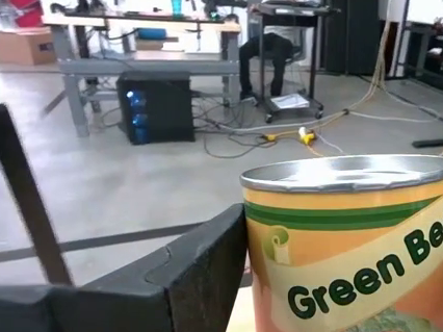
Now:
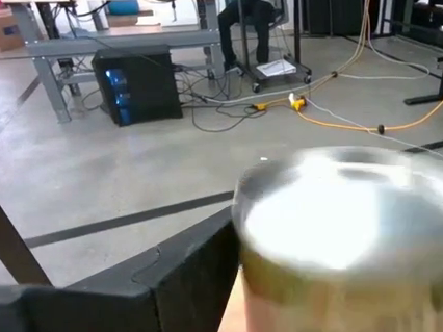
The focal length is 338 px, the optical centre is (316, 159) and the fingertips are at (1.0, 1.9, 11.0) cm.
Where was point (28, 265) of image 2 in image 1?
[57, 266]
